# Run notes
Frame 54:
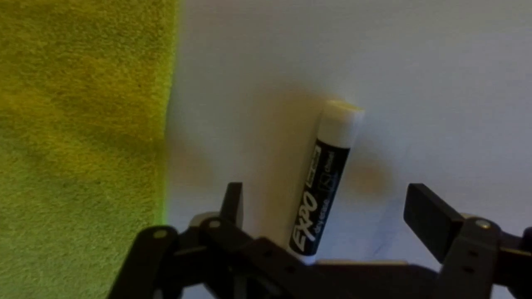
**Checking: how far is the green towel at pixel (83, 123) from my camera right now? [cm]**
15.5 cm.

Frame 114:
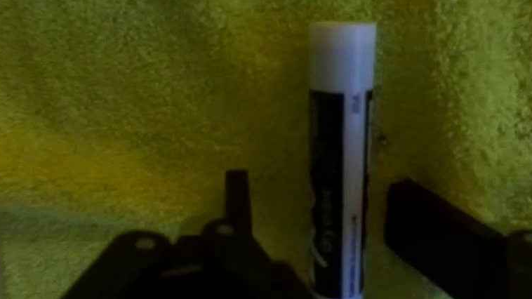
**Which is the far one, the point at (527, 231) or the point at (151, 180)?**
The point at (151, 180).

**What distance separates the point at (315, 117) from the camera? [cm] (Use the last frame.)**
14.3 cm.

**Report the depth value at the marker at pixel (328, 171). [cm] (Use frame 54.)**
15.3 cm.

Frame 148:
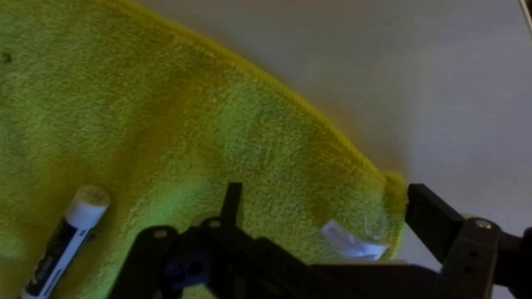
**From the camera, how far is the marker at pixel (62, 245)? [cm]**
17.5 cm.

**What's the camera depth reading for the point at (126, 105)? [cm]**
16.5 cm.

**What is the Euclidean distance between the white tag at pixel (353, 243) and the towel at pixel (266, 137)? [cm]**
7.5 cm.

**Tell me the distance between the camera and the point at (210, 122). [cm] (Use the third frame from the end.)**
16.0 cm.

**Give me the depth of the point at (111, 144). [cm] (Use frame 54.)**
15.9 cm.

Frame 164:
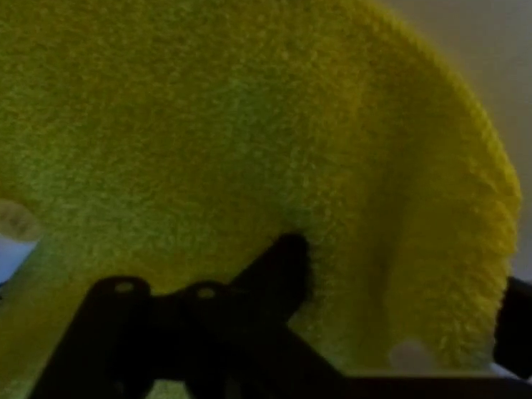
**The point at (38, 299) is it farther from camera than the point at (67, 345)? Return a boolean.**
True

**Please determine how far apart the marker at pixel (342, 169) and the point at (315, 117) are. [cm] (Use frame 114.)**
1.6 cm.

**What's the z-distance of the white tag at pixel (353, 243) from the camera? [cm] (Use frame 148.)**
16.6 cm.

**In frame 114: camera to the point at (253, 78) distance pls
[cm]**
15.9 cm.

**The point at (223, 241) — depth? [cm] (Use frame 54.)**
10.4 cm.

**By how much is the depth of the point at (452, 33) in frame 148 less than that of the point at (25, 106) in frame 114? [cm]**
4.7 cm.

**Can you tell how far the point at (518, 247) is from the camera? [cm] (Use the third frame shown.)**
11.0 cm.

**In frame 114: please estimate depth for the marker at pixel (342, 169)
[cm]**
14.3 cm.

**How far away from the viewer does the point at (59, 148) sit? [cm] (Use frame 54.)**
16.0 cm.

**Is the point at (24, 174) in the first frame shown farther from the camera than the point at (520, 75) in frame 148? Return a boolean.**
True

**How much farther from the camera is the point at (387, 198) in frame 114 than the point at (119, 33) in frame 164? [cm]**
2.6 cm.

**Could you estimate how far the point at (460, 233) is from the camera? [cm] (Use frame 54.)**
10.7 cm.

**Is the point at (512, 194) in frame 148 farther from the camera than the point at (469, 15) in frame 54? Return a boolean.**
True

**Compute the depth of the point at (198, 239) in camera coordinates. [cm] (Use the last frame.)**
15.4 cm.

